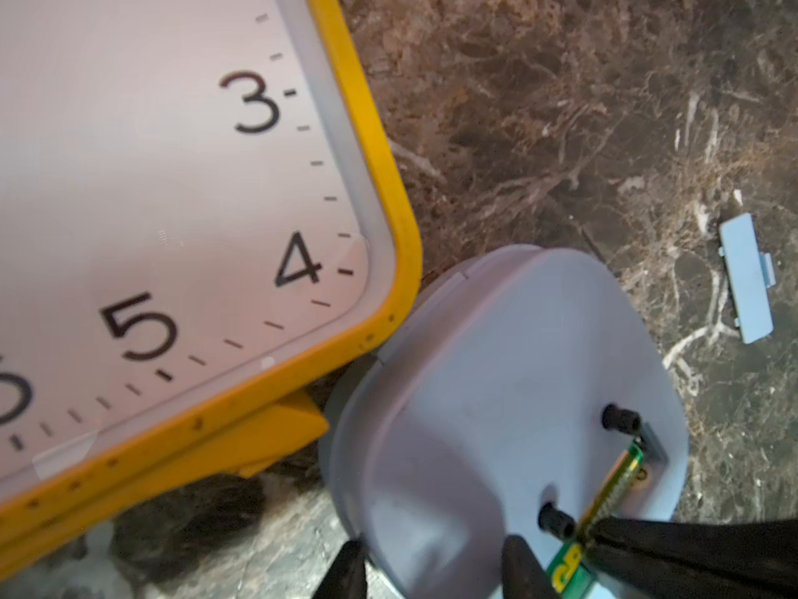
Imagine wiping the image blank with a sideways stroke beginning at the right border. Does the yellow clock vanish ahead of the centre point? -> no
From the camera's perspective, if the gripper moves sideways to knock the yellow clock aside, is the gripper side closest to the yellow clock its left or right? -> left
